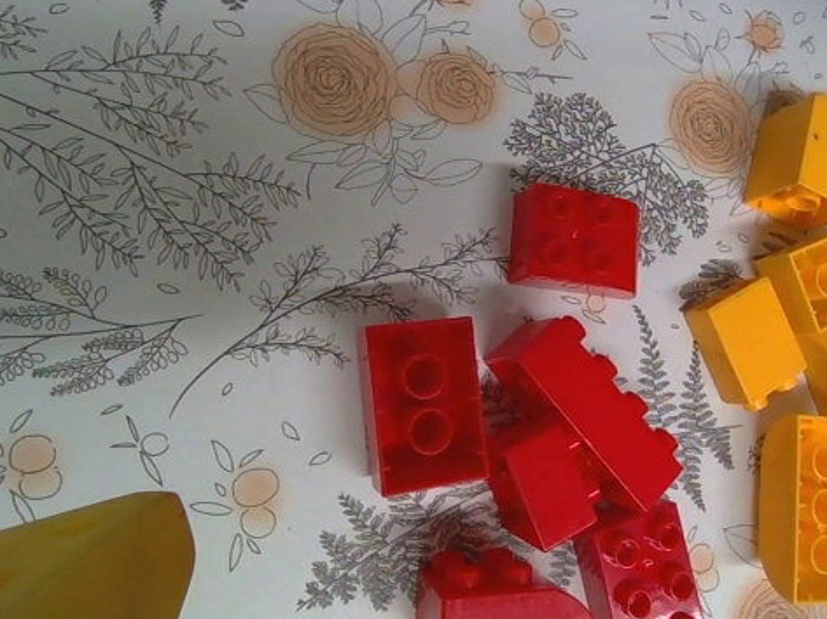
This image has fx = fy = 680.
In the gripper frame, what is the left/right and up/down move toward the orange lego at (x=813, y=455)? right by 10.6 centimetres, down by 9.5 centimetres
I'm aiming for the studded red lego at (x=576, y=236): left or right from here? right
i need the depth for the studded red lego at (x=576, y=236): roughly 22.5 centimetres
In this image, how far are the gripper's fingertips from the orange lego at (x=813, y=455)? roughly 18.7 centimetres
